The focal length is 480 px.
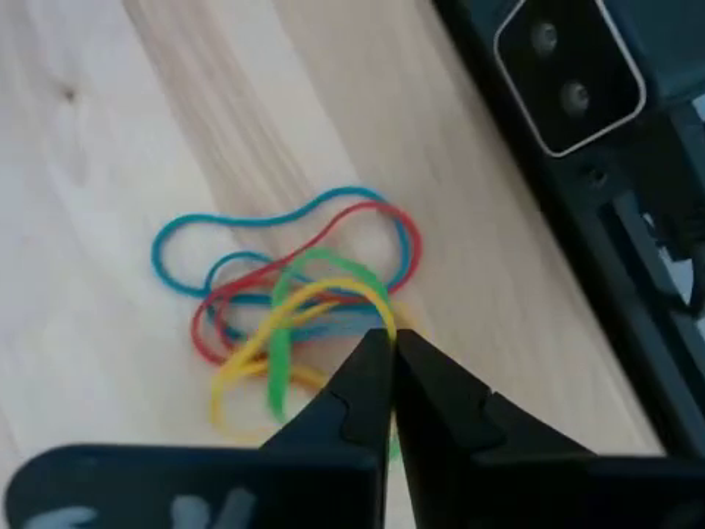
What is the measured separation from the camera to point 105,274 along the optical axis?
15.2 centimetres

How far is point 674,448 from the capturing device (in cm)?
15.7

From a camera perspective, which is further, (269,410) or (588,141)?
(269,410)

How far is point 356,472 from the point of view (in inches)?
1.35

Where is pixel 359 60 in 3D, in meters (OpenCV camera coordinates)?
(0.002, -0.069, 0.161)

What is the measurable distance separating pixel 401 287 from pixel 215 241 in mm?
63

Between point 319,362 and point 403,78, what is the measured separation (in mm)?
98

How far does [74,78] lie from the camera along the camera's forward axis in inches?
6.18

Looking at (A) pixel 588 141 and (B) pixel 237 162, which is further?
(B) pixel 237 162

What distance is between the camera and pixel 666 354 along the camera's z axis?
0.155m

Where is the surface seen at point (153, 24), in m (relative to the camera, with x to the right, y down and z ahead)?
(-0.068, -0.082, 0.159)

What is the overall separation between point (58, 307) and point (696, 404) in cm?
20.9

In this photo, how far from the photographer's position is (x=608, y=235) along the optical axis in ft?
0.513

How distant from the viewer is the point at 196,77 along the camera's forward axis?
0.520 ft

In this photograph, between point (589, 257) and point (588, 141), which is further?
point (589, 257)

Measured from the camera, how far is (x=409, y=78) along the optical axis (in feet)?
0.530

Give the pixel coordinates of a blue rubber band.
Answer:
(248, 237)

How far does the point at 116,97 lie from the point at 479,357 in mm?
148
